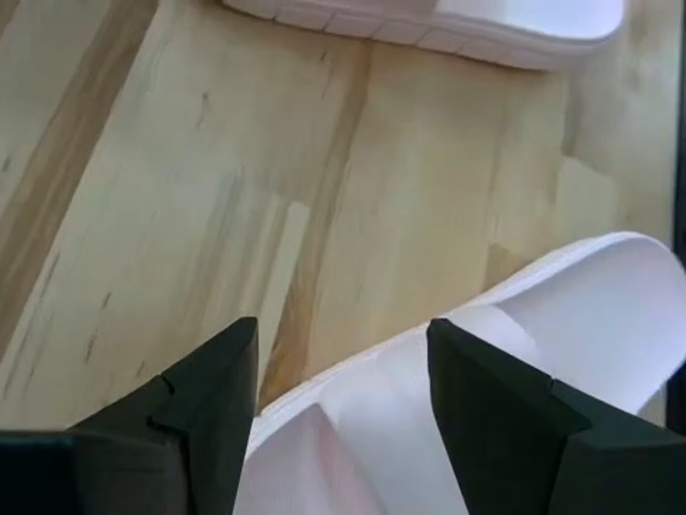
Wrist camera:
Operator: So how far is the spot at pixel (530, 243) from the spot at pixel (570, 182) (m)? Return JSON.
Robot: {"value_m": 0.050}
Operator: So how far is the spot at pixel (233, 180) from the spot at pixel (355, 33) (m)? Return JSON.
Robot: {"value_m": 0.095}
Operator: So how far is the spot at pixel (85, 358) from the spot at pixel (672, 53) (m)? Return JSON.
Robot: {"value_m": 0.409}
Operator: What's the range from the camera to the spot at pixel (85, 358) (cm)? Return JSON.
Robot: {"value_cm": 16.6}
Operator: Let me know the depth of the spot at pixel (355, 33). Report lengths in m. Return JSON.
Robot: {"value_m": 0.224}
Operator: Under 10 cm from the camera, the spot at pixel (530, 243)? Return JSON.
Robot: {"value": false}
